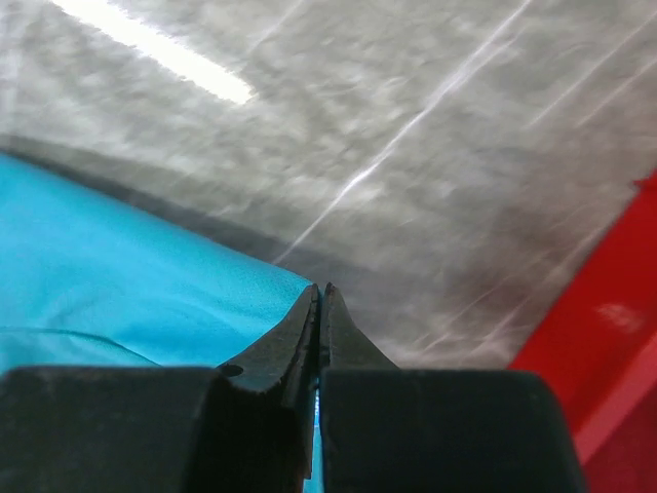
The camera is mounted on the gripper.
Assess if point (606,219) is at a larger distance from the camera than point (25,412). yes
Between point (144,316) and point (606,219), what's the distance? distance from point (144,316) to point (606,219) is roughly 247 mm
Tell me the distance between the camera and point (144,316). The distance between the lens and point (144,316) is 208 mm.
For this image, is point (323,236) less than 110 mm away from the camera? no
What is the distance between the camera and point (571,247)? Point (571,247) is at a depth of 214 mm.
depth from camera for point (410,112) Measured from the camera, point (410,112) is 192 mm away.
how far is it point (25,412) to point (101,163) distance from point (25,412) to point (101,163) is roughly 194 mm
Determine whether point (101,163) is positioned at a distance of less than 100 mm from the camera. no
